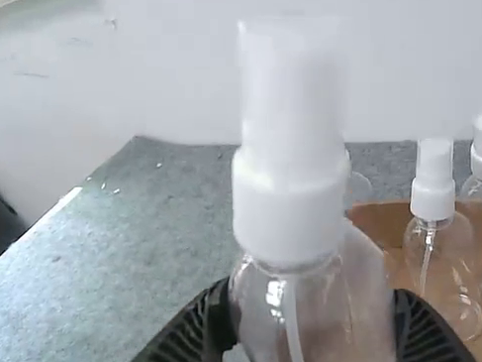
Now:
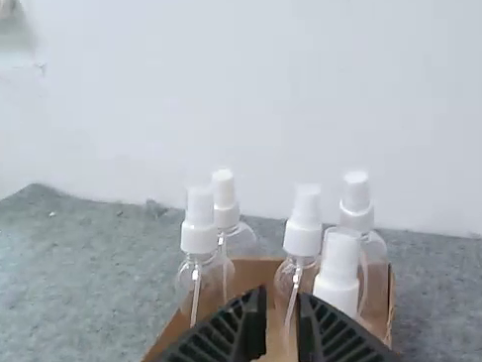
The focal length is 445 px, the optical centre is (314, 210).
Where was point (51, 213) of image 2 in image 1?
[159, 164]
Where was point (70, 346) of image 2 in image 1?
hidden
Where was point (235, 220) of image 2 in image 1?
[346, 174]
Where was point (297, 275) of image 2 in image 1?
[430, 237]
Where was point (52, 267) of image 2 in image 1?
[173, 220]
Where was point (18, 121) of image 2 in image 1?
[106, 75]
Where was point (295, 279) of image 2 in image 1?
[428, 241]
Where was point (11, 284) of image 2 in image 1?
[141, 241]
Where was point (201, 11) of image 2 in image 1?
out of view
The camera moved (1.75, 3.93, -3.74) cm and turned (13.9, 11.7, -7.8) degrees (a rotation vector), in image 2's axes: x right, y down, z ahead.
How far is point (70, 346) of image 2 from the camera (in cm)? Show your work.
Match in image 1: hidden, so can't triangulate
Depth by eye: about 38.1 cm
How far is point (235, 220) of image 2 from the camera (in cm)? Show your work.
Match in image 1: (346, 174)
Lens distortion: small
Corrected for the turn = (346, 174) rotated by (-13.9, -11.7, 7.8) degrees = (252, 281)
Parallax in y = 281 - 220 = 61 px
Pixels from centre = 281 - 210 = 71 px
Depth = (focal length * move down - pixels from centre * move ahead) / parallax = (445 * 3.93 - 71 * (-3.74)) / 61 = (1748.85 - (-265.54)) / 61 = 2014.39 / 61 = 33.0 cm
